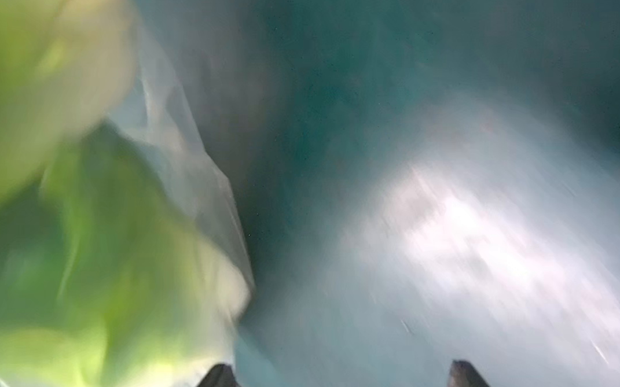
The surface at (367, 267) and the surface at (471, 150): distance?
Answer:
About 0.081 m
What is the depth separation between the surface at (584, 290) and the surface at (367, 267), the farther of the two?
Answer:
About 0.064 m
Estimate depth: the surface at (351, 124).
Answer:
About 0.187 m
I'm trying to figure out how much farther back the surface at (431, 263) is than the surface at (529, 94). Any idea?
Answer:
About 0.045 m
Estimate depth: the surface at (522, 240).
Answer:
About 0.150 m
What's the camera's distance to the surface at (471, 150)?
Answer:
About 0.153 m
